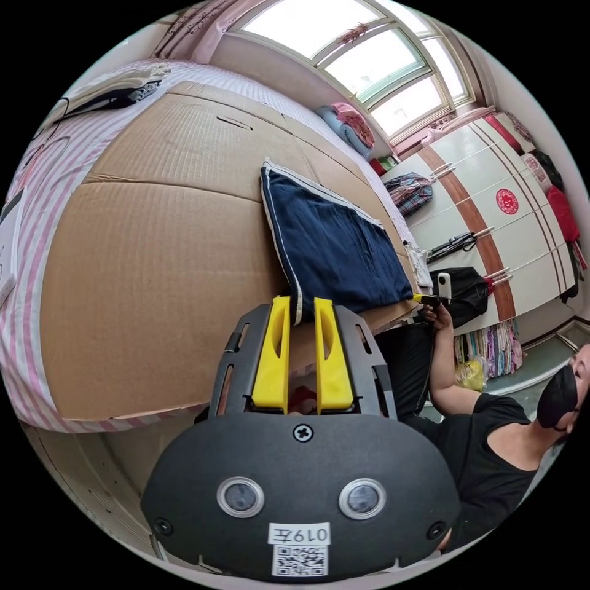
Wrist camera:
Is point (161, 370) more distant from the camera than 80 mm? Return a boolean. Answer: true
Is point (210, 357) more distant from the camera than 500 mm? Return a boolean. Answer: false
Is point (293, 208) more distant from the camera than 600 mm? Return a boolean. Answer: false
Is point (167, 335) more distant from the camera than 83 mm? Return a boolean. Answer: true
